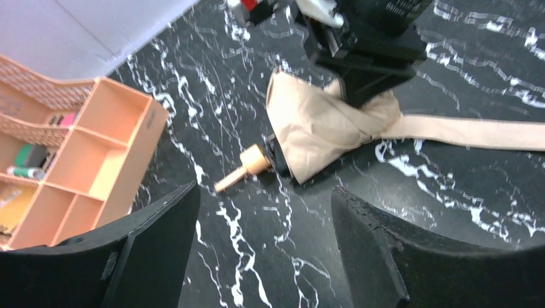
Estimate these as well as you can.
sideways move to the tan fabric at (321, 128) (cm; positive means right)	5.4
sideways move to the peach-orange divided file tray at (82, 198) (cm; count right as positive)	-23.6
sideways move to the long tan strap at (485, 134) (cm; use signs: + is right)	21.7
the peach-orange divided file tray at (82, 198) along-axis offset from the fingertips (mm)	103
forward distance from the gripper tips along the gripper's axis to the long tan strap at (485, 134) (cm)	10.8
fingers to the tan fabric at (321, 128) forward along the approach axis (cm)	11.3
